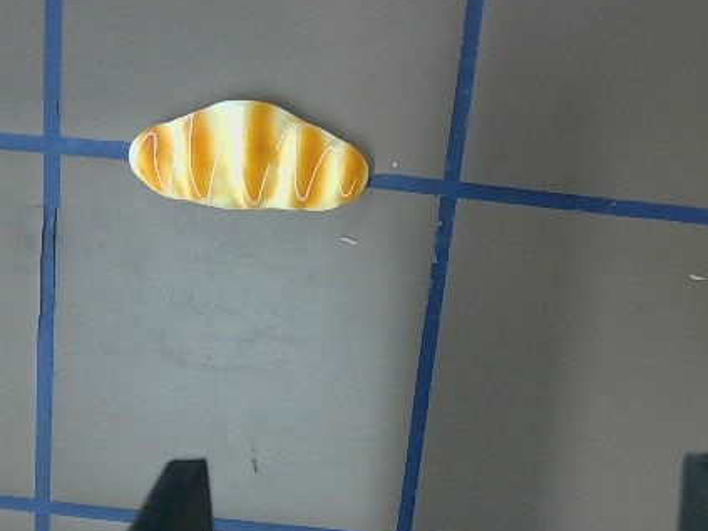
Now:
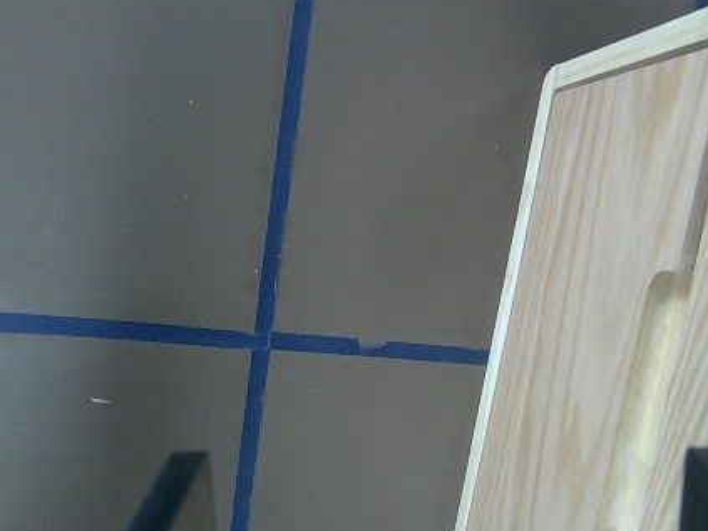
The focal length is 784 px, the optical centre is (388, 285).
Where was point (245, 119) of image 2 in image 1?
out of view
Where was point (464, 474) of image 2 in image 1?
out of view
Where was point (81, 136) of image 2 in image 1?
[704, 50]
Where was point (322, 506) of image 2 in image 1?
out of view
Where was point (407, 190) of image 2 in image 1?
out of view
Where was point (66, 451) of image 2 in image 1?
[664, 319]
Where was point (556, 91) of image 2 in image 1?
out of view
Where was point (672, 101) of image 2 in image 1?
out of view
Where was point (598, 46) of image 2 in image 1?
out of view
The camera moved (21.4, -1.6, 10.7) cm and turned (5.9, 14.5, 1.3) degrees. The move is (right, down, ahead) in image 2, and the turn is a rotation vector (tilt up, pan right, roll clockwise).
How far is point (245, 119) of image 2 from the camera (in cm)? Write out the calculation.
Match in image 1: out of view, so can't triangulate
Depth ~ 41.0 cm
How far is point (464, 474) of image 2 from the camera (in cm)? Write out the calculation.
Match in image 1: out of view, so can't triangulate
Depth ~ 46.5 cm
